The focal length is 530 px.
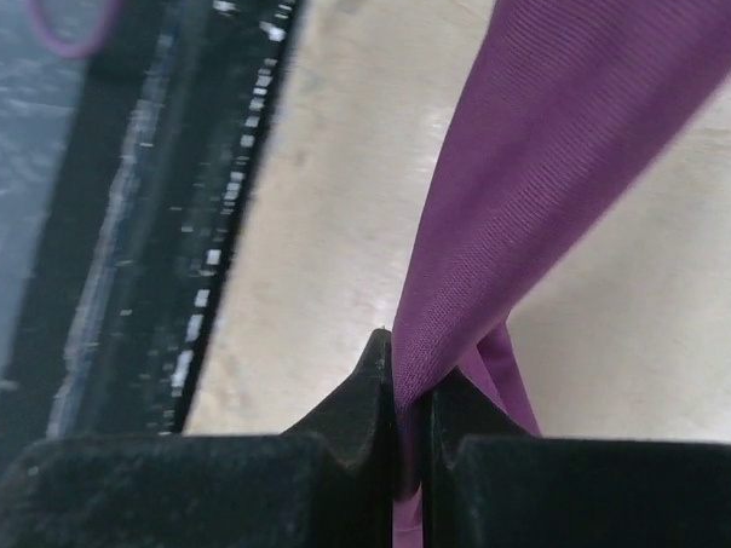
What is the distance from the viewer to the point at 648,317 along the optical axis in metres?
0.184

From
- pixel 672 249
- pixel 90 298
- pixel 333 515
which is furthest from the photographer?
pixel 90 298

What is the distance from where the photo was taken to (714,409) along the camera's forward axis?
0.174 metres

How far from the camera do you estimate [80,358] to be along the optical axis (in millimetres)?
285

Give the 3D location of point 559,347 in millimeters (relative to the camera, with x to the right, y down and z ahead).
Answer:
(75, 29, 196)

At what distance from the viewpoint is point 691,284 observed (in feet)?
0.588

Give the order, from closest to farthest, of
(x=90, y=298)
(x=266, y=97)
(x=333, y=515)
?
1. (x=333, y=515)
2. (x=266, y=97)
3. (x=90, y=298)

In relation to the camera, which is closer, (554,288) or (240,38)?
(554,288)

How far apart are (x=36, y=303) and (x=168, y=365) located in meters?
0.091

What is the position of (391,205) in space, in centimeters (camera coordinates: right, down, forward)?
(1.2, -3.0, 22.8)

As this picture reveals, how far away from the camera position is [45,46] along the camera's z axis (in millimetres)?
306

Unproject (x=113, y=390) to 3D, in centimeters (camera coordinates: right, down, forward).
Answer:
(-12.8, 5.9, 27.8)

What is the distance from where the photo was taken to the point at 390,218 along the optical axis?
228 mm

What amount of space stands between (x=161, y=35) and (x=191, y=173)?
0.240ft

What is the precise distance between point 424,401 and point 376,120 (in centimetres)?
16.7

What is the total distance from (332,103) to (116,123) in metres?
0.120

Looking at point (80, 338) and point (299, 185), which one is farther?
point (80, 338)

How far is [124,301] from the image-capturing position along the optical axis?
10.92 inches

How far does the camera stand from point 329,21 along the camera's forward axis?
245 mm

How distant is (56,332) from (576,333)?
0.862 feet

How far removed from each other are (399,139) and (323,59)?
5.5 cm

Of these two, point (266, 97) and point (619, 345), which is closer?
point (619, 345)

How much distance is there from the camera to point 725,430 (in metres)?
0.172
